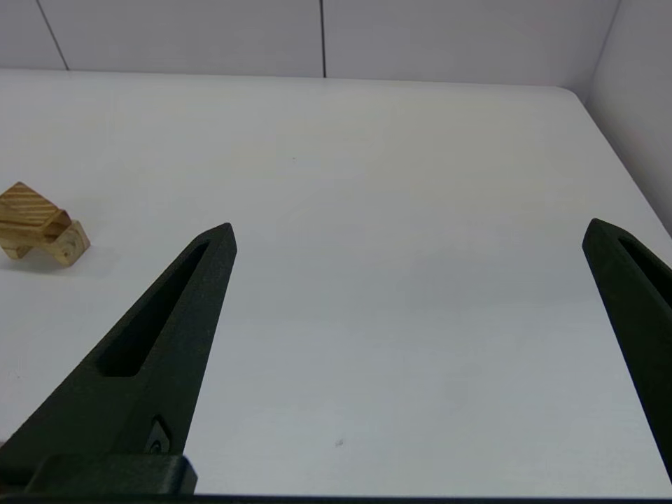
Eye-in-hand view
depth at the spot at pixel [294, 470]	26.2 cm
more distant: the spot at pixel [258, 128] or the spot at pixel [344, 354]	The spot at pixel [258, 128]
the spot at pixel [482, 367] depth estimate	30.6 cm
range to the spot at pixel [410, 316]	34.2 cm
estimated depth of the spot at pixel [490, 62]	63.5 cm
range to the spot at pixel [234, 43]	65.9 cm
